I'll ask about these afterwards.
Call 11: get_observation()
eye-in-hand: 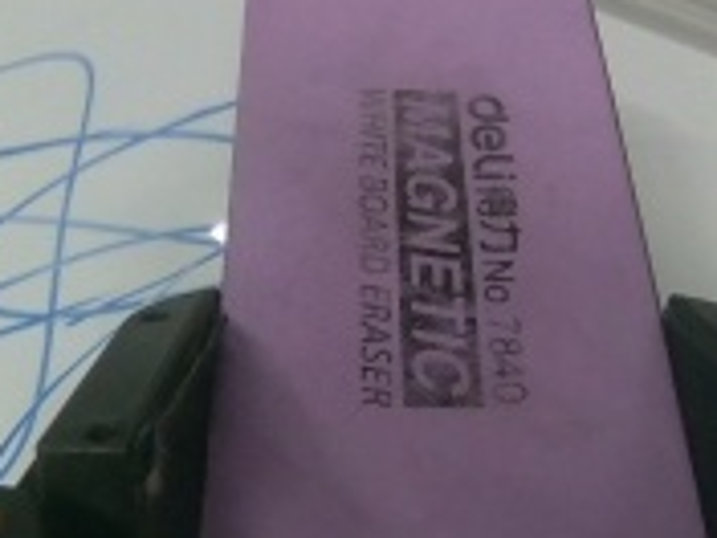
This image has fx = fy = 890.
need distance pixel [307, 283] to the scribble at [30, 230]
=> 3.8 in
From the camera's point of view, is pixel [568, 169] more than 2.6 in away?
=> yes
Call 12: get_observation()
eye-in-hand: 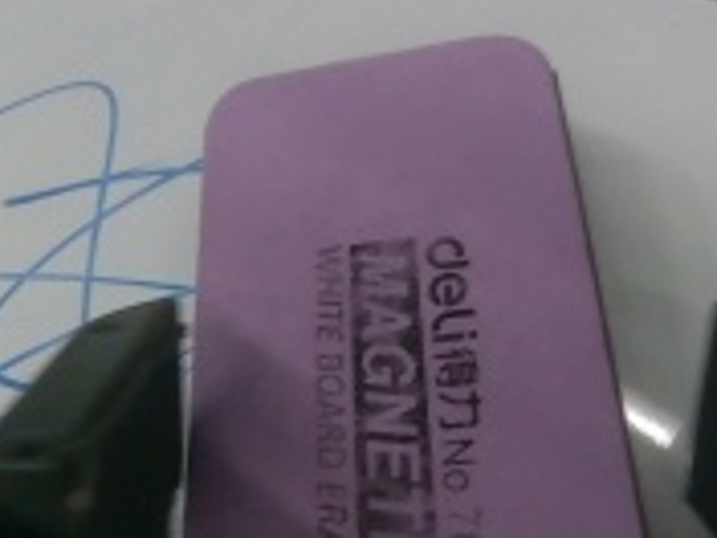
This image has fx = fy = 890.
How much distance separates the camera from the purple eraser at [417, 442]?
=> 3.3 in
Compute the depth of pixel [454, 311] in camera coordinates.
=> 3.5 in
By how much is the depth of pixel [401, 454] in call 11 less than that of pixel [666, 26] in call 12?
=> 2.8 in
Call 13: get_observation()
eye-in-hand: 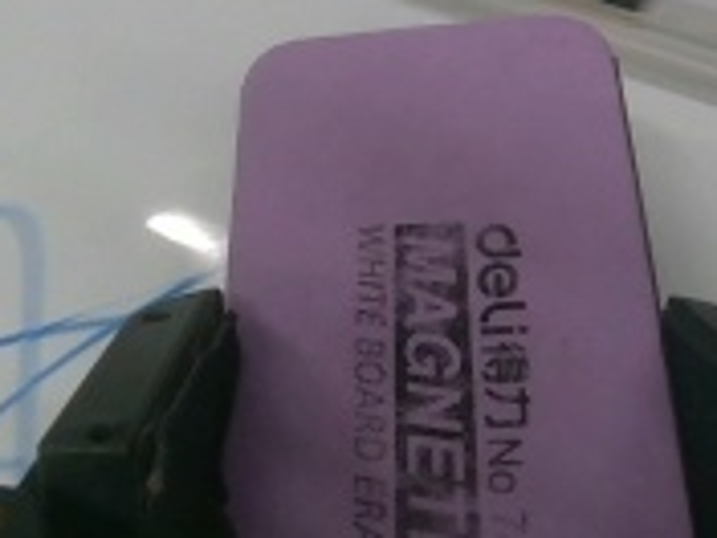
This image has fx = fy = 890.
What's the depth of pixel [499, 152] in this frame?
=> 3.8 in
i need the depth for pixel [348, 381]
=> 3.4 in
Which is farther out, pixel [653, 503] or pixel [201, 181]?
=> pixel [201, 181]
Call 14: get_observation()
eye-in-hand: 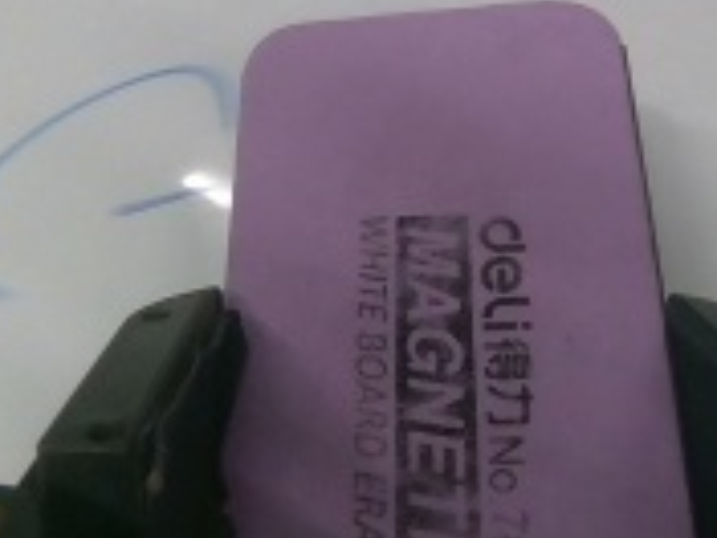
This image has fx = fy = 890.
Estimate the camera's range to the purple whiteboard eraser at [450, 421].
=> 3.3 in
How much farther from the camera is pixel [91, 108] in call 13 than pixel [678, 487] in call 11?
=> 2.9 in
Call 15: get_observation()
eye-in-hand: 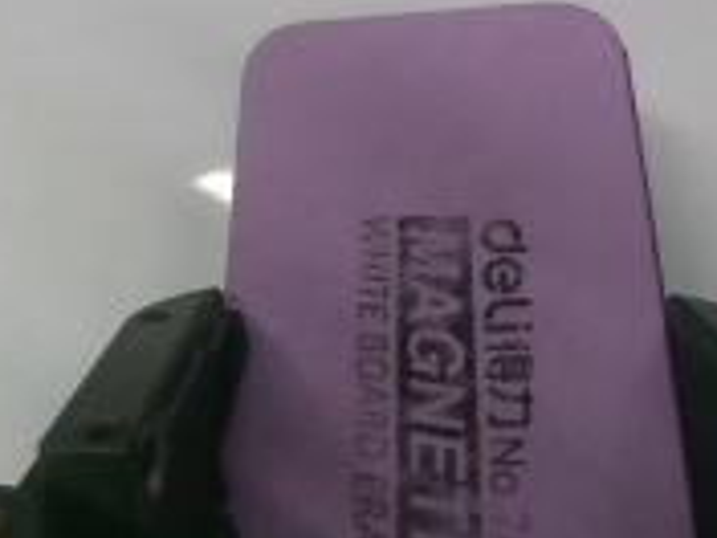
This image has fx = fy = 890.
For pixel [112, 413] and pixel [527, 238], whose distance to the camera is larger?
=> pixel [527, 238]
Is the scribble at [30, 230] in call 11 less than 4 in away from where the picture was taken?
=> no
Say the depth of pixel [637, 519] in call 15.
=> 3.1 in
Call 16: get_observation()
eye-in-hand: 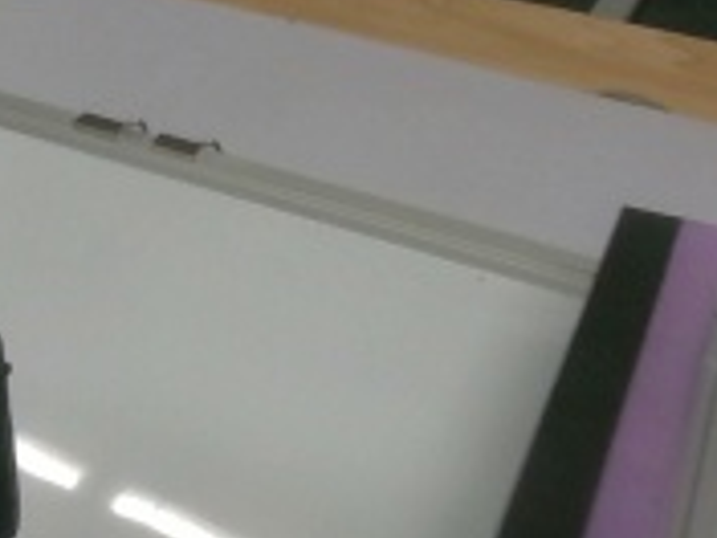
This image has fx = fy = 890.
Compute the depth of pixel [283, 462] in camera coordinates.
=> 9.1 in
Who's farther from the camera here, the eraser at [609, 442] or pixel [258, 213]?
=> pixel [258, 213]
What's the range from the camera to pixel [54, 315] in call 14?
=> 5.4 in
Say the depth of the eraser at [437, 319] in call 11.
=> 3.7 in
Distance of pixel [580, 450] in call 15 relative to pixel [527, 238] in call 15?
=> 0.9 in
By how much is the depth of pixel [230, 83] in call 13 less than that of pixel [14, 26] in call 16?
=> 9.8 in
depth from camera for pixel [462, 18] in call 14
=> 4.1 in
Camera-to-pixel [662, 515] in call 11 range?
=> 3.3 in
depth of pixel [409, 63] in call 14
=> 4.0 in
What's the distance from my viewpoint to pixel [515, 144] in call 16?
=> 13.4 in
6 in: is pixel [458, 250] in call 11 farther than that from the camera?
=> no
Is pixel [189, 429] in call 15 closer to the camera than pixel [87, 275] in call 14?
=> yes
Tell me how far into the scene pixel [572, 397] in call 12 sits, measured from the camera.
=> 3.3 in
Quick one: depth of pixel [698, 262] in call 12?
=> 5.3 in
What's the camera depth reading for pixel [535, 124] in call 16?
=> 13.8 in
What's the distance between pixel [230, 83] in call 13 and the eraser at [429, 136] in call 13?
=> 2.8 in
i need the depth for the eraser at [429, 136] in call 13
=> 3.8 in
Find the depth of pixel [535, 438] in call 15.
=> 3.2 in
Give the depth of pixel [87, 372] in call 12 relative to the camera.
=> 3.1 in
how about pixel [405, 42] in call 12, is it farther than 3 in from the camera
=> yes
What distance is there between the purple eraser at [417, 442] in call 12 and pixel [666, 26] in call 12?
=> 4.2 in
